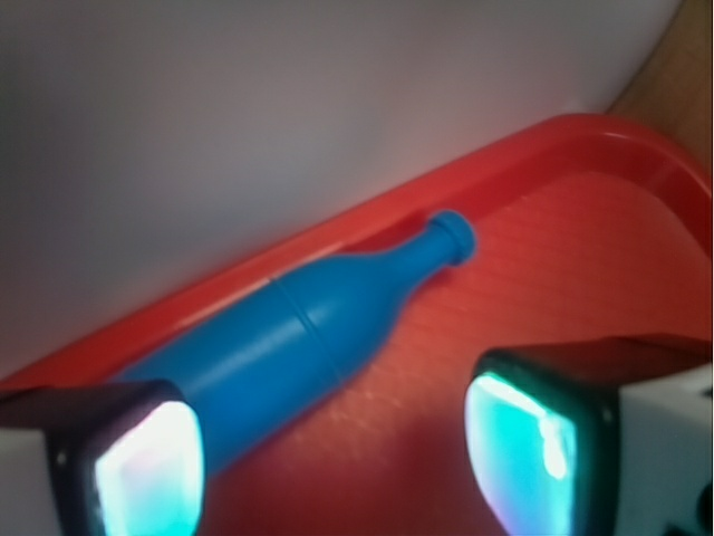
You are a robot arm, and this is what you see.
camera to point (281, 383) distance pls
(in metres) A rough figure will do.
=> Roughly 0.09 metres
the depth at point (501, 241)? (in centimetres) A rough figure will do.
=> Roughly 13 centimetres
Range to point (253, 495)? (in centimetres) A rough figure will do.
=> Roughly 10 centimetres
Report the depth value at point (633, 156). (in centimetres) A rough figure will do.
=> Roughly 14 centimetres
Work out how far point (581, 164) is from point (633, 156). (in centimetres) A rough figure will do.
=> Roughly 2 centimetres
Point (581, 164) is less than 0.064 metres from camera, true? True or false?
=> False
